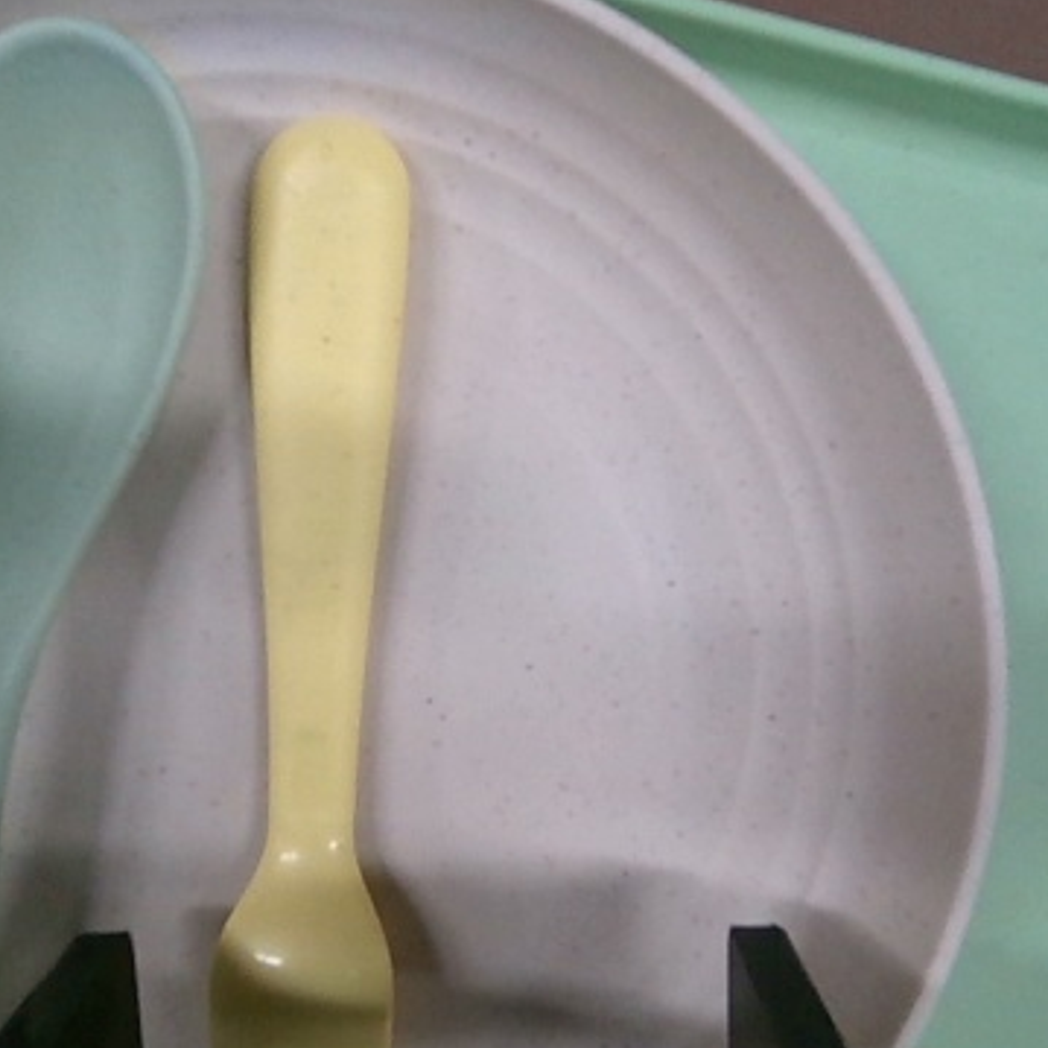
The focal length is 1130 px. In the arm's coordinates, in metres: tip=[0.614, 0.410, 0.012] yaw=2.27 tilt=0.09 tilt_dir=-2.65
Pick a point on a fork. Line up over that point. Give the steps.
Fork: at (313, 667)
Where the gripper would land: (435, 955)
Gap right in the picture ≈ -0.017 m
Gap up in the picture ≈ 0.044 m
Picture right, in the arm's axes = (cos(yaw), sin(yaw)) = (cos(2.27), sin(2.27)) = (-0.644, 0.765)
Picture up, in the arm's axes = (-sin(yaw), cos(yaw)) = (-0.765, -0.644)
Move = gap right · picture right + gap up · picture up = -0.017 · (-0.644, 0.765) + 0.044 · (-0.765, -0.644) = (-0.023, -0.041) m
New position = tip + move = (0.614, 0.410) + (-0.023, -0.041) = (0.591, 0.369) m
Length of the move = √((-0.023)² + (-0.041)²) = 0.047 m
Lined up already (within 0.02 m)? 0.047 ≥ 0.02, so no
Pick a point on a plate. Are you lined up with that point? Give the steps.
Plate: at (737, 608)
Where the gripper would land: (435, 955)
Gap right in the picture ≈ 0.045 m
Gap up in the picture ≈ 0.051 m
Picture right, in the arm's axes = (cos(yaw), sin(yaw)) = (cos(2.27), sin(2.27)) = (-0.644, 0.765)
Picture up, in the arm's axes = (-sin(yaw), cos(yaw)) = (-0.765, -0.644)
Move = gap right · picture right + gap up · picture up = 0.045 · (-0.644, 0.765) + 0.051 · (-0.765, -0.644) = (-0.068, 0.002) m
New position = tip + move = (0.614, 0.410) + (-0.068, 0.002) = (0.546, 0.412) m
Length of the move = √((-0.068)² + 0.002²) = 0.068 m
Lined up (within 0.02 m)? 0.068 ≥ 0.02, so no
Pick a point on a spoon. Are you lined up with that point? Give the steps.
Spoon: at (7, 491)
Where the gripper would land: (435, 955)
Gap right in the picture ≈ -0.057 m
Gap up in the picture ≈ 0.069 m
Picture right, in the arm's axes = (cos(yaw), sin(yaw)) = (cos(2.27), sin(2.27)) = (-0.644, 0.765)
Picture up, in the arm's axes = (-sin(yaw), cos(yaw)) = (-0.765, -0.644)
Move = gap right · picture right + gap up · picture up = -0.057 · (-0.644, 0.765) + 0.069 · (-0.765, -0.644) = (-0.016, -0.088) m
New position = tip + move = (0.614, 0.410) + (-0.016, -0.088) = (0.598, 0.322) m
Length of the move = √((-0.016)² + (-0.088)²) = 0.089 m
Lined up (within 0.02 m)? 0.089 ≥ 0.02, so no
